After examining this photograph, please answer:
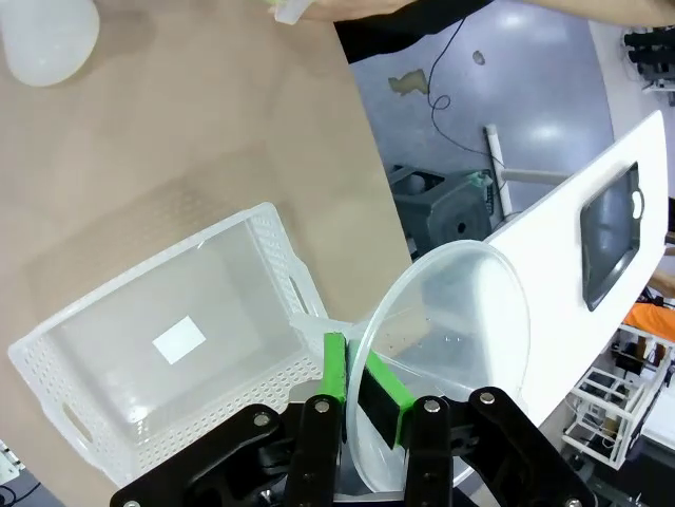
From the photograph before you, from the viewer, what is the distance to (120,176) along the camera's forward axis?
1.095 feet

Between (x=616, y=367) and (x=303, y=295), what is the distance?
4463mm

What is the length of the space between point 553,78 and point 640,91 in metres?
2.053

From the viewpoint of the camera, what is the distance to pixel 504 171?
1842 mm

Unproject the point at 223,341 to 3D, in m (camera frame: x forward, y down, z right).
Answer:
(0.417, 0.094, -0.132)

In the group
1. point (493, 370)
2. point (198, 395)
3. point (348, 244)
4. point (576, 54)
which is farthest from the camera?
point (576, 54)

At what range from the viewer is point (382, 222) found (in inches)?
19.46

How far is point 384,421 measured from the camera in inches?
4.71

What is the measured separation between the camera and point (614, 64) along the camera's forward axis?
2.500m

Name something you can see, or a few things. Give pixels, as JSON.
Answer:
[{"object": "clear funnel", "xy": [454, 329]}]

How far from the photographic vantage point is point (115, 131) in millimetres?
322

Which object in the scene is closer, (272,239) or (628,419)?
(272,239)

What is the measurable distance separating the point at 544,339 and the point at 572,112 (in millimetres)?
2226

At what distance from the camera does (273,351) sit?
1.482ft

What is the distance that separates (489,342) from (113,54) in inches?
16.17

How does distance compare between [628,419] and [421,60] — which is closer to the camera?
[421,60]

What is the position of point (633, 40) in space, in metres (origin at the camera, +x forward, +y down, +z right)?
(2.415, -2.075, 2.808)

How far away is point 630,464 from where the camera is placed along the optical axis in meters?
3.063
